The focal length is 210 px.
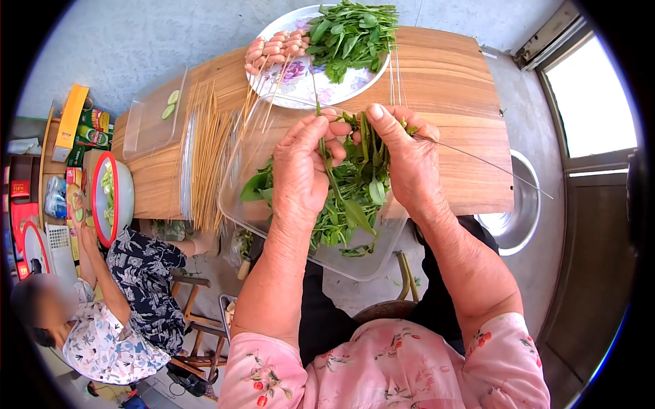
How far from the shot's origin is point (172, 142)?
0.51 metres

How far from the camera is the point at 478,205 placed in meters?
0.37

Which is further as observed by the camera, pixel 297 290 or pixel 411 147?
pixel 297 290

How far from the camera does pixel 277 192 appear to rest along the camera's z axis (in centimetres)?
22.3

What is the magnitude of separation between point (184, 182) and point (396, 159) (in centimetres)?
56.2

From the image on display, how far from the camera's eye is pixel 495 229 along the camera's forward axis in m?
0.60

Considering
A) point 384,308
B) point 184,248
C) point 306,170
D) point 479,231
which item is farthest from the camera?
point 184,248

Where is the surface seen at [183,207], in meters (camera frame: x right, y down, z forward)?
(-0.398, 0.013, 0.503)

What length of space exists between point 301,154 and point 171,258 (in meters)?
0.64

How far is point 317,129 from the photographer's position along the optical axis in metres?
0.22

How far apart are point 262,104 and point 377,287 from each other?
697 millimetres

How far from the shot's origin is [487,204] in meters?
0.37

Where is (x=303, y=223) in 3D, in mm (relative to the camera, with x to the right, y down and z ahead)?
(-22, 23, 236)

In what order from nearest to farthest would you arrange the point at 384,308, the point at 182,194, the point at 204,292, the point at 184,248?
1. the point at 384,308
2. the point at 182,194
3. the point at 184,248
4. the point at 204,292

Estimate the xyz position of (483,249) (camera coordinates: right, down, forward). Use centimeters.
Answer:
(19.2, 5.6, 19.2)

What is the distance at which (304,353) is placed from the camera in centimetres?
32.6

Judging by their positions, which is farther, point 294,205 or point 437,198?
point 294,205

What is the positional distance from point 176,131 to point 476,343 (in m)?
0.83

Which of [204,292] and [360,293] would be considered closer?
[360,293]

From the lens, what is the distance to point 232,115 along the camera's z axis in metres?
0.46

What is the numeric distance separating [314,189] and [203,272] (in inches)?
36.38

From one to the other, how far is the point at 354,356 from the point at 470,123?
52.2 centimetres

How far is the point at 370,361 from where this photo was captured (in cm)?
23.6
